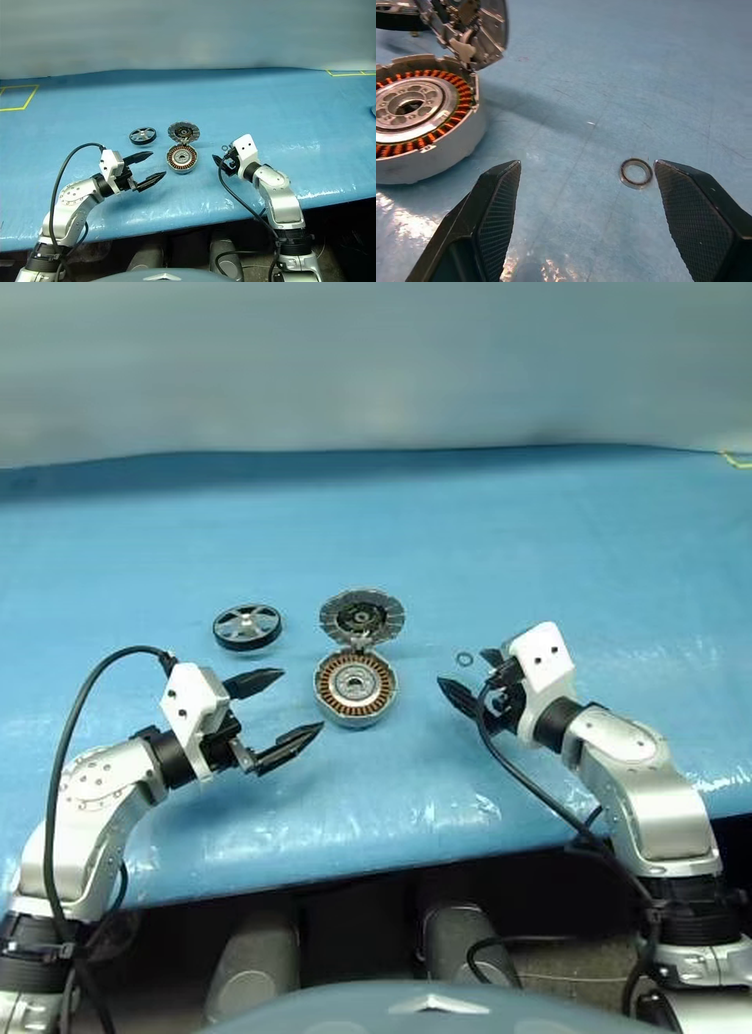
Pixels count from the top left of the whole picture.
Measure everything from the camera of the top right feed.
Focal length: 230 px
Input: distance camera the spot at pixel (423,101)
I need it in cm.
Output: 15 cm from the camera.
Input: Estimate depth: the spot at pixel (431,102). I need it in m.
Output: That's 0.15 m.
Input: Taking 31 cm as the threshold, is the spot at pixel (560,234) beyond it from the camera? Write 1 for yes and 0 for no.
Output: 0
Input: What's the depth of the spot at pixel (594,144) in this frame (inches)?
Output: Estimated at 7 in.
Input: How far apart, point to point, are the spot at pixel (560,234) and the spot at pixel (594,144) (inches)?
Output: Around 3 in.
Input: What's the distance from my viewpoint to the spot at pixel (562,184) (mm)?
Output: I'd say 148 mm.
